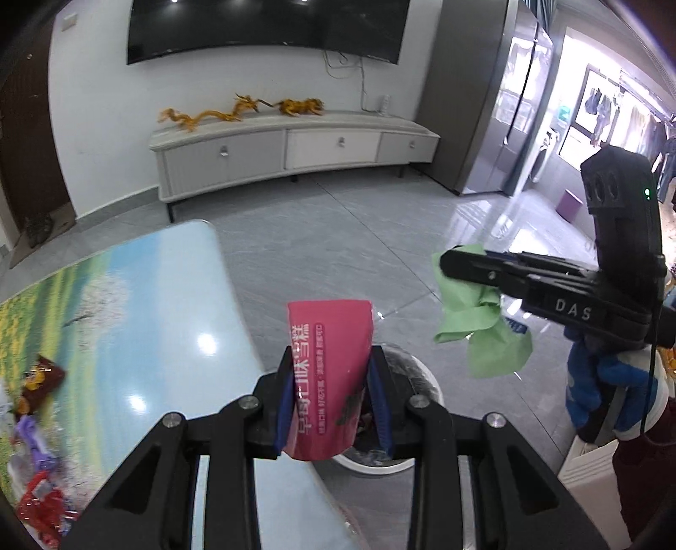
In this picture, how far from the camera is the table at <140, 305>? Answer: 24.6 centimetres
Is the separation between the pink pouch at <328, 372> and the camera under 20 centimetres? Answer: yes
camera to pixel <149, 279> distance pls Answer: 27.2 centimetres
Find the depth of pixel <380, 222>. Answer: 127.6 centimetres
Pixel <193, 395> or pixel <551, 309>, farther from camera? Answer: pixel <193, 395>
